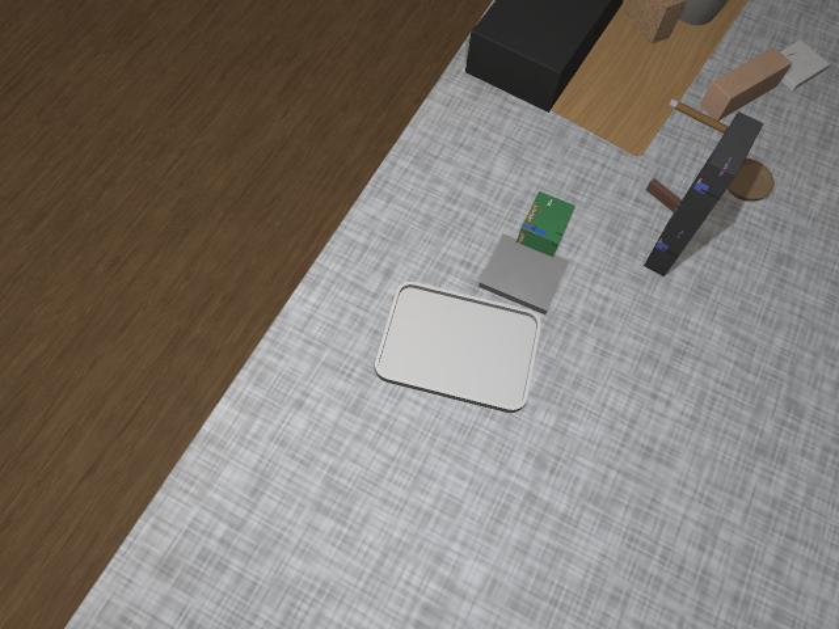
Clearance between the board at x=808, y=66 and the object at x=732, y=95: 1.4 centimeters
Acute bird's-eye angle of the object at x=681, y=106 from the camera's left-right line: 33°
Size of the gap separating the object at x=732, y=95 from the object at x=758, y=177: 7.3 centimeters
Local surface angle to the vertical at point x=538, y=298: 89°
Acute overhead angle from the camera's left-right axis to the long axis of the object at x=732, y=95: 35°
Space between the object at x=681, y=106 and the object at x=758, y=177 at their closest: 4.3 centimeters
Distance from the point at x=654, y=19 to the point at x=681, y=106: 14.2 centimeters
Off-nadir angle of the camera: 26°
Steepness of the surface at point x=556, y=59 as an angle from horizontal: 0°
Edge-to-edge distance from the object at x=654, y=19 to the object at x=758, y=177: 23.0 centimeters
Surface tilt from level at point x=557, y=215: 10°
